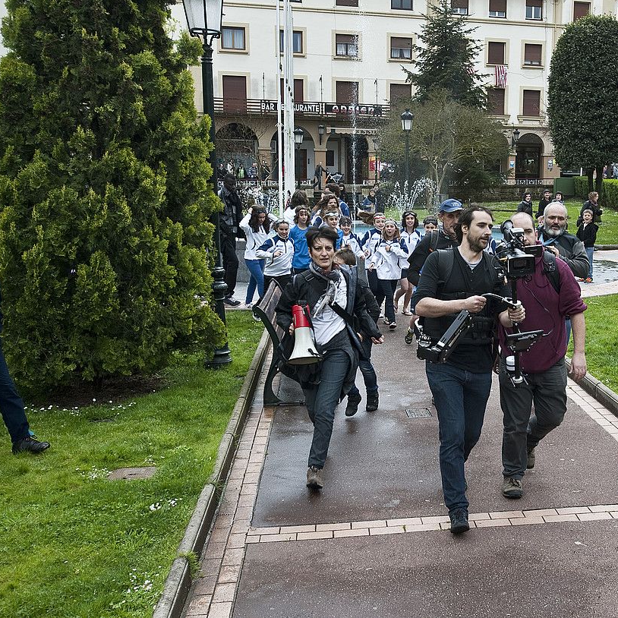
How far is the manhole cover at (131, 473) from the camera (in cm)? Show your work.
Edge pixels: (108, 474), (155, 472)
True size ≈ 36.5 cm
Size in pixels = √((155 − 108)² + (474 − 472)²) = 47 px
Focal length ≈ 800 px
Distance = focal length × true size ÷ size in pixels = 800 × 36.5 ÷ 47 = 621.3 cm
